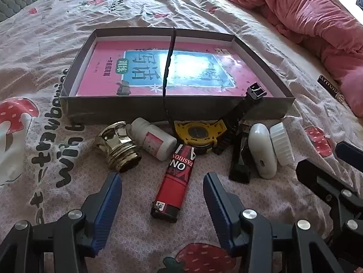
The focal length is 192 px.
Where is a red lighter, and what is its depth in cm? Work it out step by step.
Pixel: (173, 180)
Opposite edges: (162, 178), (187, 187)
Apparent size = sqrt((187 - 162)^2 + (187 - 178)^2) = 27 px
Physical size ≈ 2.3 cm
Distance from the camera = focal length * physical size / apparent size = 192 * 2.3 / 27 = 16.4 cm
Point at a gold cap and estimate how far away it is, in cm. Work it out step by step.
Pixel: (119, 146)
Opposite edges: (104, 154), (134, 140)
Apparent size = sqrt((134 - 104)^2 + (154 - 140)^2) = 33 px
Physical size ≈ 2.8 cm
Distance from the camera = focal length * physical size / apparent size = 192 * 2.8 / 33 = 16.3 cm
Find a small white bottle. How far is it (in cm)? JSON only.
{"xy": [155, 138], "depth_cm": 18.4}
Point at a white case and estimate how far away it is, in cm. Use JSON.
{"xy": [261, 154], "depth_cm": 17.5}
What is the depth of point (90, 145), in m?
0.17
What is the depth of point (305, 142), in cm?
21.2
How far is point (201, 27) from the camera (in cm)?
46.9
